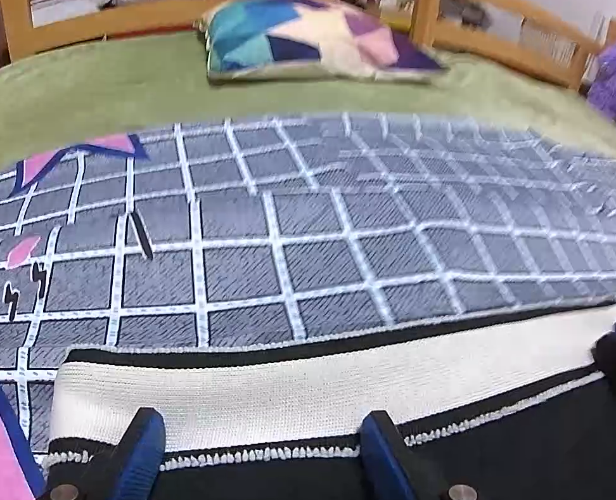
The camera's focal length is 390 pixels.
How long would a straight line from pixel x=211, y=78 to the grey checked blanket @ x=331, y=234 be (cm)?
Roughly 37 centimeters
At which pixel can you see the white waistband, and how far away, in cm?
x=306, y=393, 12 centimeters
Which one is deeper in the image, pixel x=414, y=463 or pixel x=168, y=144?
Pixel x=168, y=144
What's the camera depth reading for pixel x=251, y=424 (cm)?
Roughly 11 centimeters
Which one is less deep in the scene, the patterned pillow @ x=319, y=41 or pixel x=276, y=387?
Pixel x=276, y=387
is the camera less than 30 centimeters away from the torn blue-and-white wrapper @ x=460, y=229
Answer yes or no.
Torn blue-and-white wrapper not visible
Which has more distance from the camera: pixel x=347, y=433 or the bed @ x=141, y=82?
The bed @ x=141, y=82
